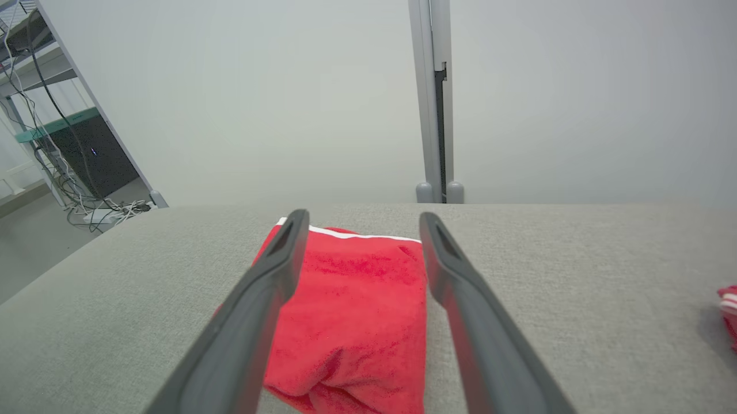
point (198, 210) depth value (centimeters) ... 52.7
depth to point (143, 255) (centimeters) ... 41.0
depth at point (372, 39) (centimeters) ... 54.0
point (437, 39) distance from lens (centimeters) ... 51.2
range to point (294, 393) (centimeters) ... 15.2
